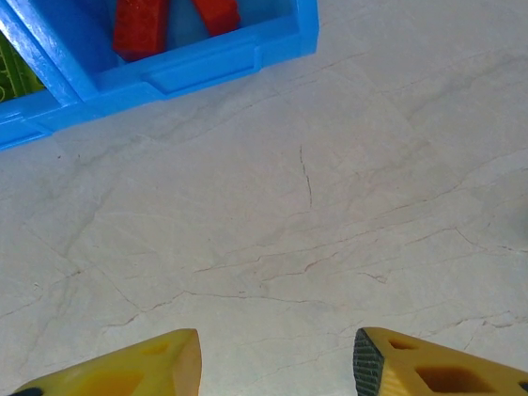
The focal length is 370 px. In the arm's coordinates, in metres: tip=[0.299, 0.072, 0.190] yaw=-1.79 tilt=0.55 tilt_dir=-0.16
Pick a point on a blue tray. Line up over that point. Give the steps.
Blue tray: pixel (57, 23)
Spot straight below the gripper: (284, 278)
Error right in the image ≈ -0.120 m
Error up in the image ≈ 0.145 m
Image right, in the arm's axes = (cos(yaw), sin(yaw)) = (cos(-1.79), sin(-1.79)) = (-0.217, -0.976)
Image up, in the arm's axes = (-sin(yaw), cos(yaw)) = (0.976, -0.217)
Move = error right × image right + error up × image up = -0.120 × (-0.217, -0.976) + 0.145 × (0.976, -0.217) = (0.168, 0.086) m
New position = tip + move = (0.299, 0.072) + (0.168, 0.086) = (0.467, 0.158) m
Length of the move = √(0.168² + 0.086²) = 0.189 m
Lined up before moving (within 0.02 m)? 0.189 ≥ 0.02, so no
